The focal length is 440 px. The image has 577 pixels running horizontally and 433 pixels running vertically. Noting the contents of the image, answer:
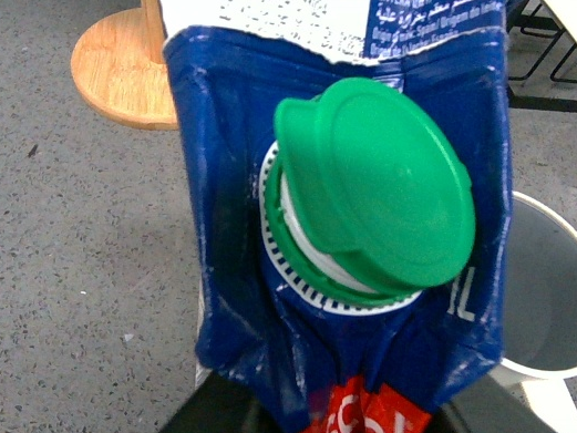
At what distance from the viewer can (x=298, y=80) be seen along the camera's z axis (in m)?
0.07

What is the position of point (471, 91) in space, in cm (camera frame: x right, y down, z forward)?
(2.7, -1.9, 6.6)

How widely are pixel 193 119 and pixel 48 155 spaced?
0.26 m

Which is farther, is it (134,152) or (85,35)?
(85,35)

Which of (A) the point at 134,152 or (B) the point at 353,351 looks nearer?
(B) the point at 353,351

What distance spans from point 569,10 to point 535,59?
4.54 inches

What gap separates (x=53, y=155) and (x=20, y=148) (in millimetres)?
21

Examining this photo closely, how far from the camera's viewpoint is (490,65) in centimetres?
6.4

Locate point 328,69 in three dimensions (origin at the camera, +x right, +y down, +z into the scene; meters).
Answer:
(0.007, -0.025, 0.073)

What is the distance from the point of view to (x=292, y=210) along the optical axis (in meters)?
0.06

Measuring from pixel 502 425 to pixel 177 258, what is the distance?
21.6 centimetres

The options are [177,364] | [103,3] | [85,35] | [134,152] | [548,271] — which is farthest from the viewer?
[103,3]

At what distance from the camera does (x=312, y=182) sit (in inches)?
2.29

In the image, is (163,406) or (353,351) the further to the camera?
(163,406)

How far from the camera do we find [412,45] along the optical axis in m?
0.07

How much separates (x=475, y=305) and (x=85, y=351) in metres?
0.21

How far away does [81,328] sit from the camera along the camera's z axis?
0.737ft

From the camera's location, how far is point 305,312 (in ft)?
0.22

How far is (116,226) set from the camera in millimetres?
260

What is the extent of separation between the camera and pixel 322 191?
0.06 metres

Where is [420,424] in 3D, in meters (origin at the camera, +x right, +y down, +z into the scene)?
(0.020, 0.031, 0.067)

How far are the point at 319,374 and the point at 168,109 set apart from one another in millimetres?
270

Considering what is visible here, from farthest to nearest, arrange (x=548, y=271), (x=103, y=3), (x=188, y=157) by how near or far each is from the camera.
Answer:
1. (x=103, y=3)
2. (x=548, y=271)
3. (x=188, y=157)
